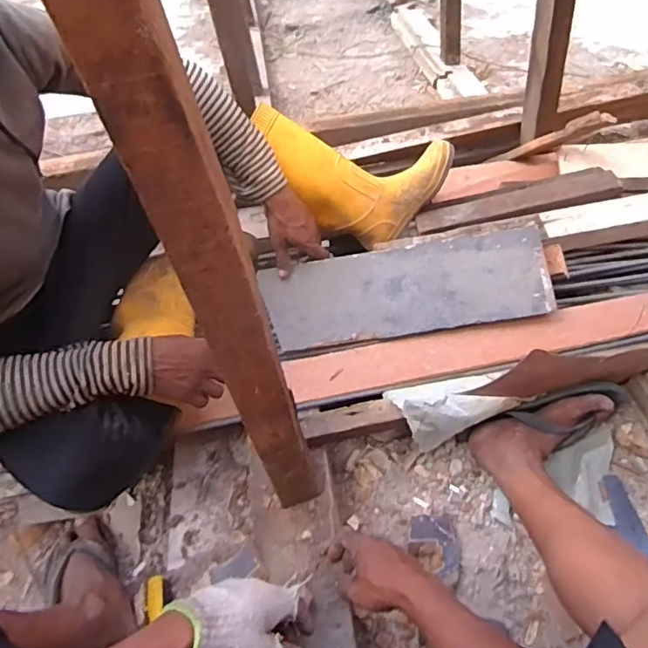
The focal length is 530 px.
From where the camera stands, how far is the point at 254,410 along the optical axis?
1.941 feet

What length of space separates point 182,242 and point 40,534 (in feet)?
2.417

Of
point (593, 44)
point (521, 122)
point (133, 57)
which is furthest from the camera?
point (593, 44)

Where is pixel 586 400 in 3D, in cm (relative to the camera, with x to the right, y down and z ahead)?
(40.8, 11.4, 80.4)

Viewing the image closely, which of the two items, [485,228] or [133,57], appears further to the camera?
[485,228]

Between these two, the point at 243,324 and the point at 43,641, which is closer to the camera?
the point at 243,324

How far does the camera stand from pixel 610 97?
3.754ft

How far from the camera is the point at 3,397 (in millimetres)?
715

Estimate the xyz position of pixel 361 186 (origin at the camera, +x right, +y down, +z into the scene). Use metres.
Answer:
(0.074, -0.256, 0.948)

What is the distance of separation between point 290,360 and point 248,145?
0.362 meters

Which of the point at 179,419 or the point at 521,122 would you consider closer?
the point at 179,419

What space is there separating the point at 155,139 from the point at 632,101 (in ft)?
4.128

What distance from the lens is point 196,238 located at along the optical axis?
16.25 inches

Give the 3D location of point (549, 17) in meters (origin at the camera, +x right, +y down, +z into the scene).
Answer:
(0.443, -0.600, 0.936)

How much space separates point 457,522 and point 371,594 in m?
0.254

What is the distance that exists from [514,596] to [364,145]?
929 mm

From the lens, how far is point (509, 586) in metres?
0.750

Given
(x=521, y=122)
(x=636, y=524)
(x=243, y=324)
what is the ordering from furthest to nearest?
(x=521, y=122)
(x=636, y=524)
(x=243, y=324)

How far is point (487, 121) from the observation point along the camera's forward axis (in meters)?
1.177

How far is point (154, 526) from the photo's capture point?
914 millimetres

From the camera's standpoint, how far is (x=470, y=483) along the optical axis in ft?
2.792

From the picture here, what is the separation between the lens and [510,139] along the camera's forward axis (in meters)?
1.213

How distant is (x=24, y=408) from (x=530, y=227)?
2.612ft
